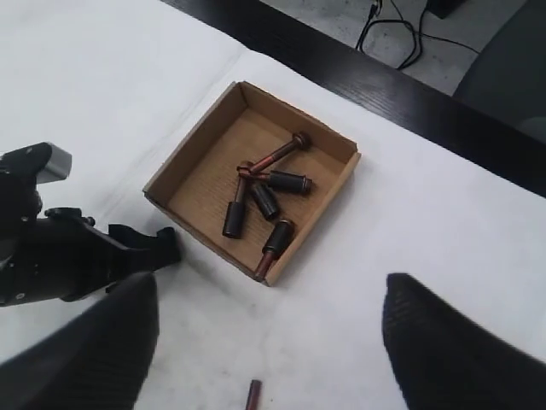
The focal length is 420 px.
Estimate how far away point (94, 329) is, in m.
0.09
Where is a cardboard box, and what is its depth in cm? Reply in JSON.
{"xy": [247, 124], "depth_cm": 46.1}
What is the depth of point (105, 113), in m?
0.49
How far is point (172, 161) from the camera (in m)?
0.41
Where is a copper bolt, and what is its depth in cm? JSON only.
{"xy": [300, 141], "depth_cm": 43.0}
